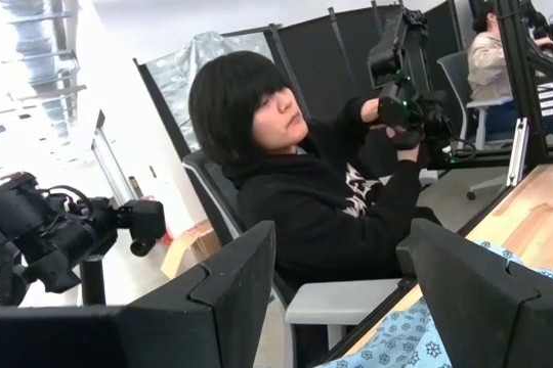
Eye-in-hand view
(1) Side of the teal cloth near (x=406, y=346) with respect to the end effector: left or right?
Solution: right
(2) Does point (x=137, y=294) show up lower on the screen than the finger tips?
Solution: yep
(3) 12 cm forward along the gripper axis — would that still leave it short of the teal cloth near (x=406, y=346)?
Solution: yep
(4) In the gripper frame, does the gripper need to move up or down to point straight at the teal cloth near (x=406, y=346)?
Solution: down
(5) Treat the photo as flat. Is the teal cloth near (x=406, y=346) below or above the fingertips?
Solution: below
